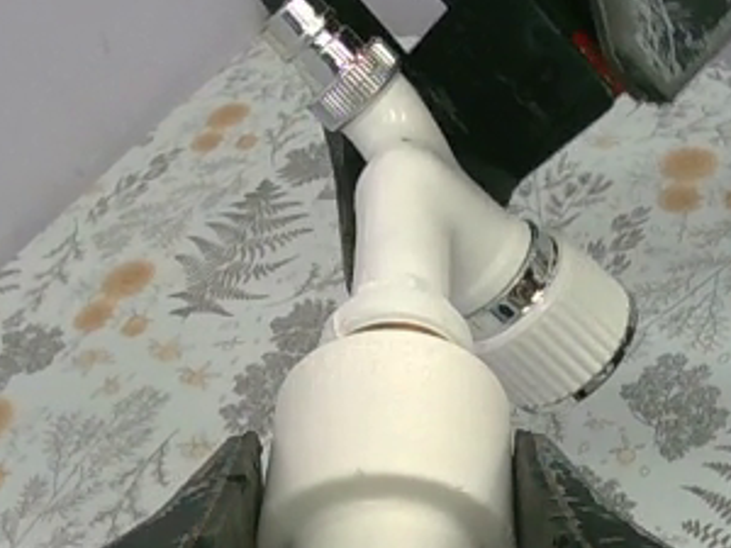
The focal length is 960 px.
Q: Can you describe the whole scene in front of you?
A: My gripper is around a white plastic fitting, with a white faucet that has shiny metallic parts just beyond it. Underneath is a pale surface printed with grey ferns and leaves and orange-tan shapes. A black object and part of a clear container are at the top, and a plain greyish area is at the upper left.
Q: From this vantage point, how far off is pixel (383, 403)?
A: Estimated at 13.1 centimetres.
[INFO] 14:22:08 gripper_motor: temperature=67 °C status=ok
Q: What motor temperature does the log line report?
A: 67 °C
Q: Okay, pixel (259, 120) versus pixel (471, 64): which one's closer to the camera?
A: Pixel (471, 64) is nearer the lens.
Q: I want to know how far the white faucet seen at (422, 227) is from the camera.
A: The depth is 18.5 centimetres.
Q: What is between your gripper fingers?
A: A white plastic fitting
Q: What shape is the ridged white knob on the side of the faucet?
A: Roughly cylindrical
